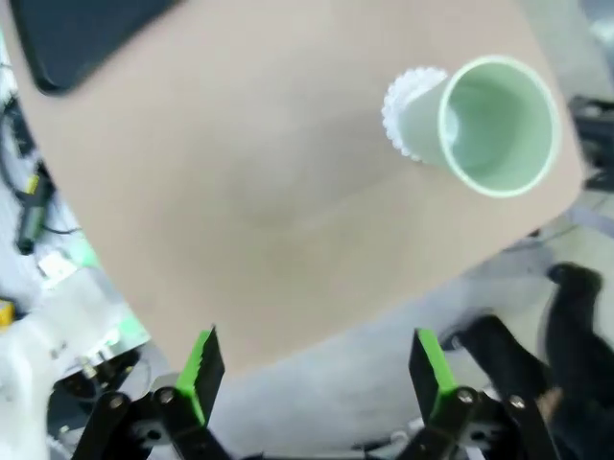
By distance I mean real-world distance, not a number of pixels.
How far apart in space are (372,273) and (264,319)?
0.456ft

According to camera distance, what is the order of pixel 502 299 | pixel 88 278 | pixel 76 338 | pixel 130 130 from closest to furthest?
1. pixel 130 130
2. pixel 76 338
3. pixel 88 278
4. pixel 502 299

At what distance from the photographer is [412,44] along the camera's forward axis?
305mm

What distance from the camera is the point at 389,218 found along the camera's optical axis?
14.27 inches

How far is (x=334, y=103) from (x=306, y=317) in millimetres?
242

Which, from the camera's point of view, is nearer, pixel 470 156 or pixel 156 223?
pixel 470 156

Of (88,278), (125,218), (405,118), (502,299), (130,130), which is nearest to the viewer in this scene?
(405,118)

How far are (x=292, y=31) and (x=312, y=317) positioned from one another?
31.8cm

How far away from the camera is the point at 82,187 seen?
1.191 feet

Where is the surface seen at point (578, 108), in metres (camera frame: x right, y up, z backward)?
(1.072, 0.518, -1.001)

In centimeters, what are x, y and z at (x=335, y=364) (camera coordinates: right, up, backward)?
(10.7, -49.0, -129.8)

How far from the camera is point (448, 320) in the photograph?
1238 mm

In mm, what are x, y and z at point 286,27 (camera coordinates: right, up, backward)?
(-22, 214, -306)

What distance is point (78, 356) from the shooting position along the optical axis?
454 mm

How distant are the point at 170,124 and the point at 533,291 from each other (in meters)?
1.411

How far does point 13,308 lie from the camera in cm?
60.3

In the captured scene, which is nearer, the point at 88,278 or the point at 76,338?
the point at 76,338

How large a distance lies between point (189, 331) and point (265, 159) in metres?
0.236

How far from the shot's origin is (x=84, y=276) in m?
0.533

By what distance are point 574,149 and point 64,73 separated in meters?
0.635

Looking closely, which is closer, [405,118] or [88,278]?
[405,118]

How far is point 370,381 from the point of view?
1.323 metres

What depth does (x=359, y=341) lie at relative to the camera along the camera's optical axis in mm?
1264
